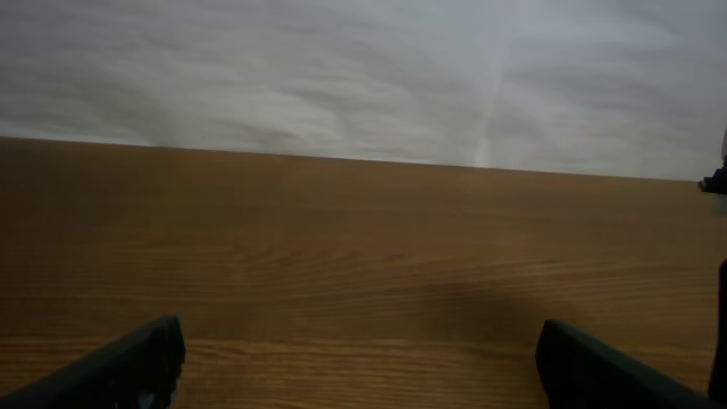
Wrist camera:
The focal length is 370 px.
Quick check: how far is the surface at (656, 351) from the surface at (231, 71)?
612 mm
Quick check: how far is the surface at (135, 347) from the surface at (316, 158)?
563 mm
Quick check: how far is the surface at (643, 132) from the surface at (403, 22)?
462 mm
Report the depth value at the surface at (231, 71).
556 mm
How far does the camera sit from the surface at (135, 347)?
80 mm
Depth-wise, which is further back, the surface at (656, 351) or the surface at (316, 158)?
the surface at (316, 158)
